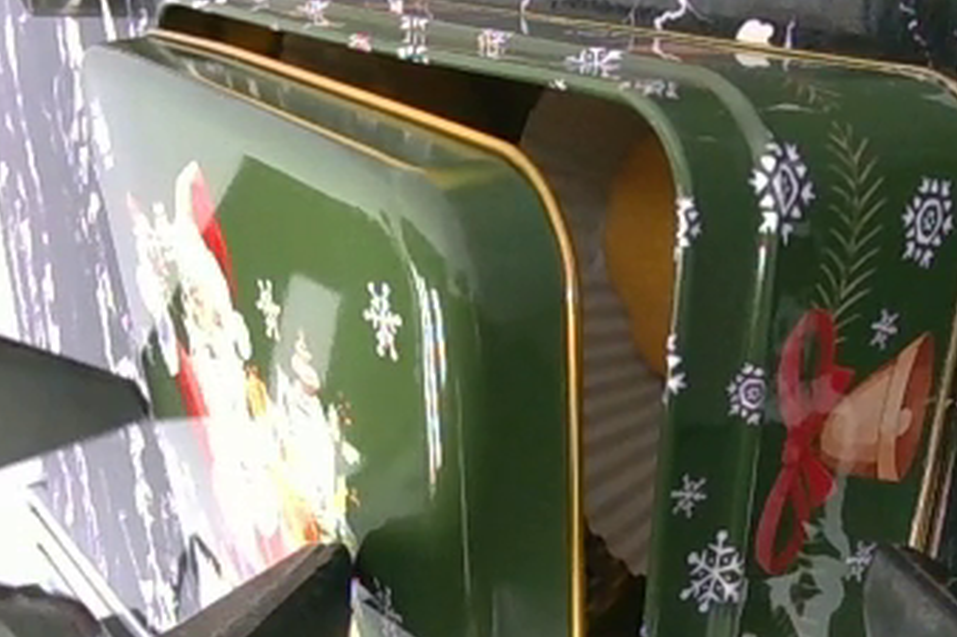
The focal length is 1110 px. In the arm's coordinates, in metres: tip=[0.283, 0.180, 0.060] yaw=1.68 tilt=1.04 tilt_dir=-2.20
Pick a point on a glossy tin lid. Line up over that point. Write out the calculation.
Glossy tin lid: pixel (352, 267)
Spot straight below the gripper: (604, 572)
Error right in the picture: about -0.014 m
Error up in the picture: about 0.042 m
Picture right, in the arm's axes = (cos(yaw), sin(yaw)) = (cos(1.68), sin(1.68)) = (-0.109, 0.994)
Picture up, in the arm's axes = (-sin(yaw), cos(yaw)) = (-0.994, -0.109)
Move = error right * picture right + error up * picture up = -0.014 * (-0.109, 0.994) + 0.042 * (-0.994, -0.109) = (-0.040, -0.018) m
Goal = tip + move = (0.283, 0.180) + (-0.040, -0.018) = (0.243, 0.162) m
Length of the move = sqrt((-0.040)^2 + (-0.018)^2) = 0.044 m
Lined up before the move (within 0.02 m)? 0.044 >= 0.02, so no
